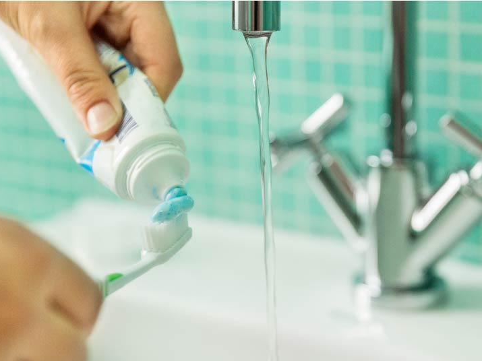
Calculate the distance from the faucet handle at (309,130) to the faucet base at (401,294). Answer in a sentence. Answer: The distance of the faucet handle at (309,130) from the faucet base at (401,294) is about 11.3 centimetres.
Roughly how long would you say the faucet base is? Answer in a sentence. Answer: At full length, the faucet base measures close to 5.5 centimetres.
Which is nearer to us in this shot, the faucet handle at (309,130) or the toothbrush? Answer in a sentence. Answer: Looking at the faucet handle at (309,130) and the toothbrush, the camera sits closer to the toothbrush.
